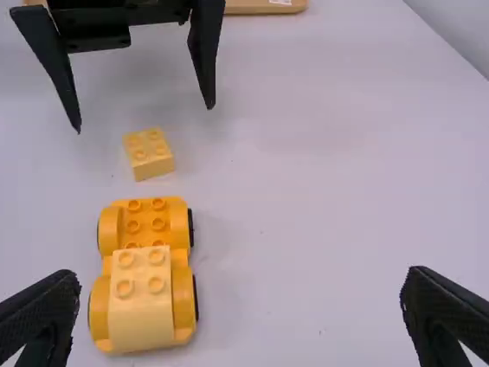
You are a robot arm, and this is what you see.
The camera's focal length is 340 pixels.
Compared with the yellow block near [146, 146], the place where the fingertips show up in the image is lower.
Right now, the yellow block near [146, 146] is 19.6 cm from the gripper tips.
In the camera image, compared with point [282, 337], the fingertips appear higher.
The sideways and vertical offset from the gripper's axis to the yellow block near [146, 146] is 7.6 cm to the left and 3.3 cm down.
